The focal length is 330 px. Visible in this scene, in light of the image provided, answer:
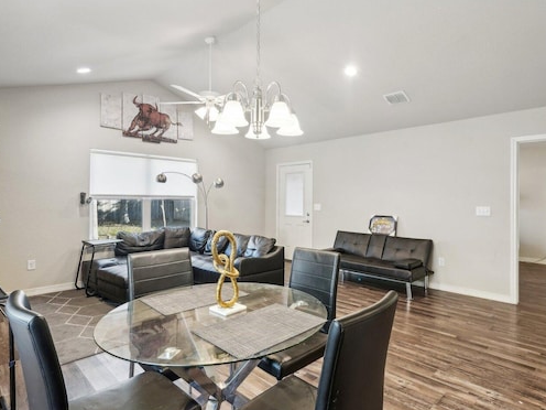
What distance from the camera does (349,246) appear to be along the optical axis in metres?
5.64

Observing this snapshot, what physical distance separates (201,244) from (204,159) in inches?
75.4

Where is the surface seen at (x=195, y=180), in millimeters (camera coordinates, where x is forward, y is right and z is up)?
(6022, -1363, 446)

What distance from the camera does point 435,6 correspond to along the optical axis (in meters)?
2.91

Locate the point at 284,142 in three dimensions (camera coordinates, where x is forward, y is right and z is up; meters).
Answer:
(7.03, 0.26, 1.32)

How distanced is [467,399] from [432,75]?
11.0ft

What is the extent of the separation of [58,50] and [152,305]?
308cm

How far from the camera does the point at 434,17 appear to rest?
3034mm

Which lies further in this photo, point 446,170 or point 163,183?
point 163,183

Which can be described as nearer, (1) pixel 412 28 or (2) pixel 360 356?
(2) pixel 360 356

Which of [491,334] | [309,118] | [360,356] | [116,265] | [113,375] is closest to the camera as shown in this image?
[360,356]

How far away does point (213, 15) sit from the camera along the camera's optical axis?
348 centimetres

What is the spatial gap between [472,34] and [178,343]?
3640mm

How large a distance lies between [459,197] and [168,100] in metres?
5.19

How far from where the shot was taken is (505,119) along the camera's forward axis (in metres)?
4.20

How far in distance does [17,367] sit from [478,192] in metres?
5.33

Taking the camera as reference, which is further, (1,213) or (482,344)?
(1,213)

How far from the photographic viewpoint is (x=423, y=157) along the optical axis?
5.06m

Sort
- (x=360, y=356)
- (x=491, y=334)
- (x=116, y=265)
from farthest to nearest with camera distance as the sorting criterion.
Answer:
1. (x=116, y=265)
2. (x=491, y=334)
3. (x=360, y=356)

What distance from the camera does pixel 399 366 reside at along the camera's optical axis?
8.65 ft

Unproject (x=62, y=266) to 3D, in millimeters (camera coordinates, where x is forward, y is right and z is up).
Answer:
(5037, -3028, -876)

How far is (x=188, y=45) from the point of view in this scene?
4.34 m

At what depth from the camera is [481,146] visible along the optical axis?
4.43m
